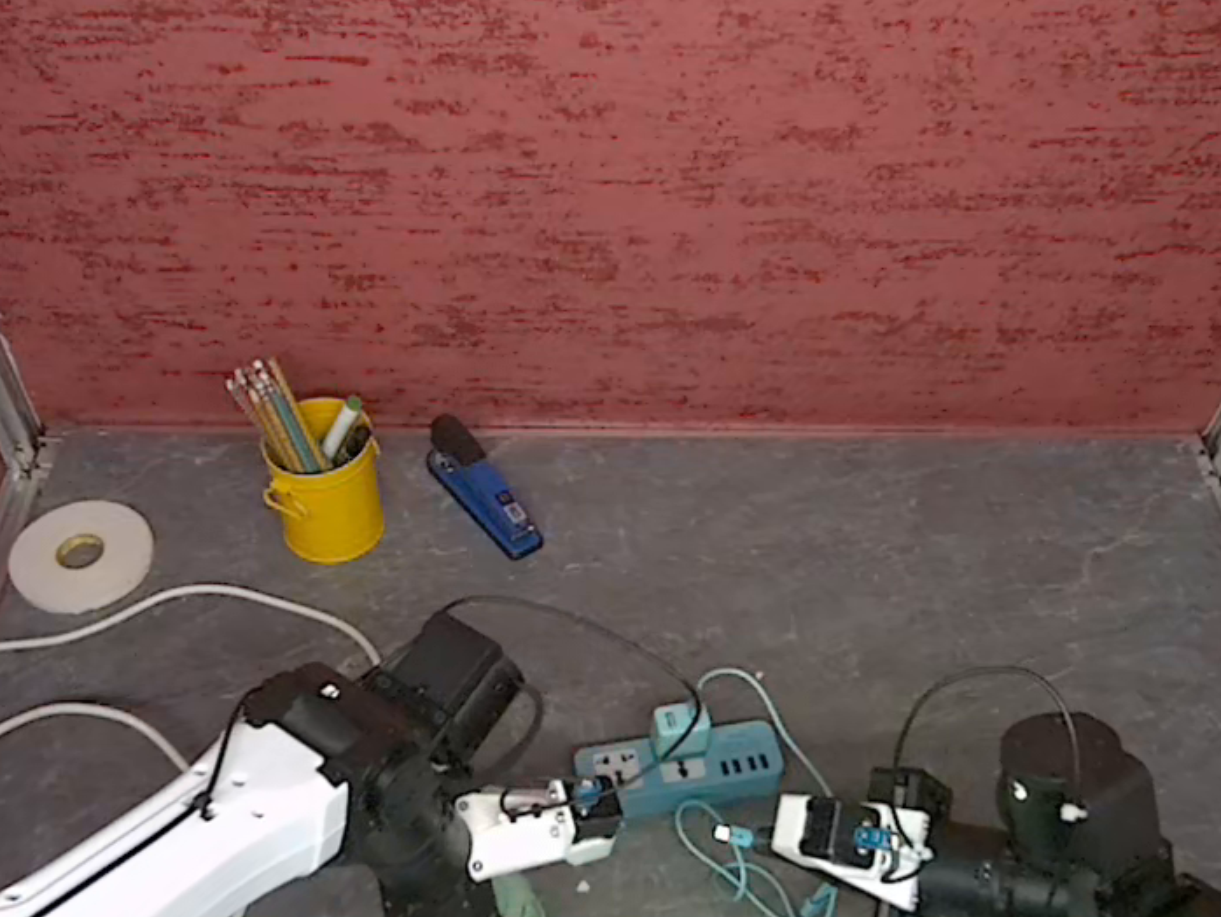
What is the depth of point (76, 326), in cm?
117.2
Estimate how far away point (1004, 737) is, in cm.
64.0
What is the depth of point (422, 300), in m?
1.140
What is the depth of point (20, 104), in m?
0.996
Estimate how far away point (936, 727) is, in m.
1.035
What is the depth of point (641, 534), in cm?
115.9
